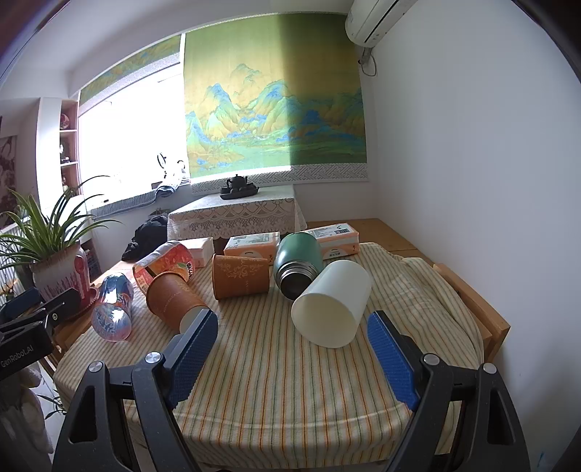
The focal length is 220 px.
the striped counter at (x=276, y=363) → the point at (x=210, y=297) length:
18.5 cm
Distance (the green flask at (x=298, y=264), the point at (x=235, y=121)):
168.8 cm
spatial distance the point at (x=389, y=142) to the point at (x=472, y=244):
100.6 cm
